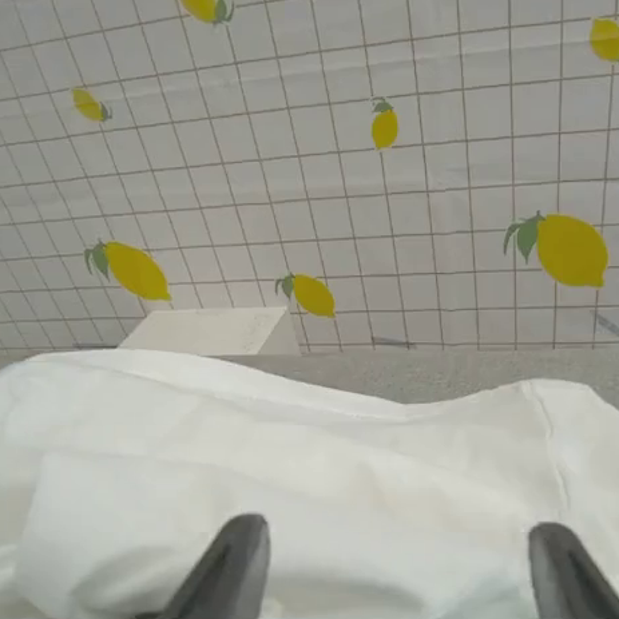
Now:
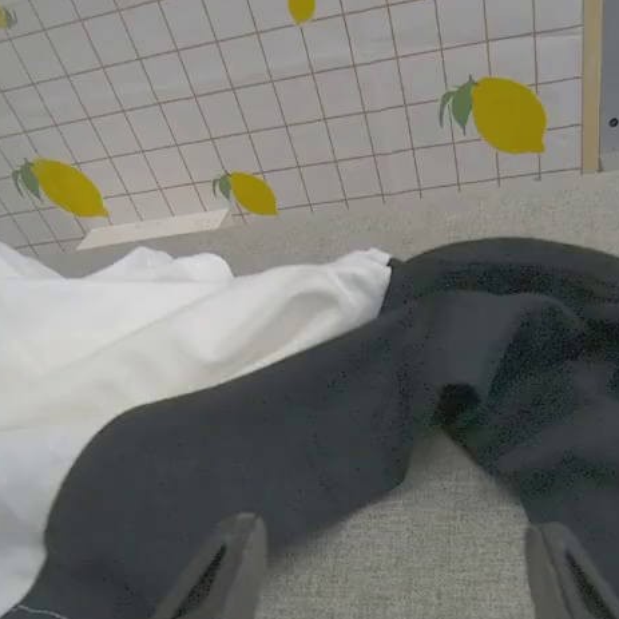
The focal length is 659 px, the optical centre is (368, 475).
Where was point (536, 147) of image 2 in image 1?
[595, 282]
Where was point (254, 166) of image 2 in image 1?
[318, 271]
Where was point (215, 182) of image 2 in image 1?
[279, 281]
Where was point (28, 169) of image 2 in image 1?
[100, 249]
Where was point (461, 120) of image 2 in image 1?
[525, 251]
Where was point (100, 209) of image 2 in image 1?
[164, 293]
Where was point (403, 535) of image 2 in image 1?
out of view
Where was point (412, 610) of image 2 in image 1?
out of view
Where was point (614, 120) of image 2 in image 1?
out of view
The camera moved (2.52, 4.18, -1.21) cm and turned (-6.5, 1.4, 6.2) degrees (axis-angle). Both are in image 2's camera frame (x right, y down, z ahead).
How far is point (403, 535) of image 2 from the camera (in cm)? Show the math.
Same point in image 1: out of view, so can't triangulate
Depth ≈ 18.6 cm
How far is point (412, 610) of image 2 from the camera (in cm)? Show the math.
Same point in image 1: out of view, so can't triangulate
Depth ≈ 17.0 cm
